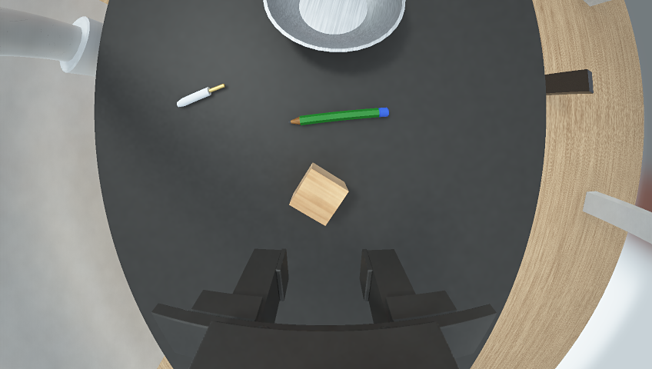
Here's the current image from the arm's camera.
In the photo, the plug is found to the left of the gripper.
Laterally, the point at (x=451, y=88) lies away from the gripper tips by five inches to the right.
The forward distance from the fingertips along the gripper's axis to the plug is five inches.
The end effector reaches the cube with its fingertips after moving zero inches to the left, zero inches up and four inches forward.
